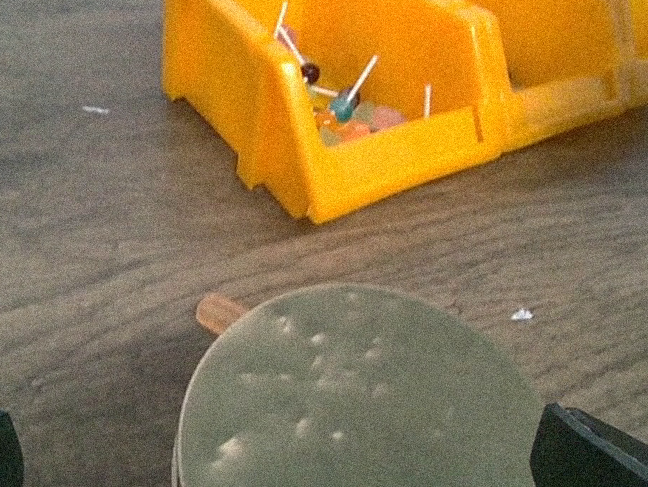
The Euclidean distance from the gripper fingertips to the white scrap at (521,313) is 7.2 in.
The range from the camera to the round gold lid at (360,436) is 4.5 in.
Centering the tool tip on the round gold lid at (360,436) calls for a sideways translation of 0.7 in to the right.
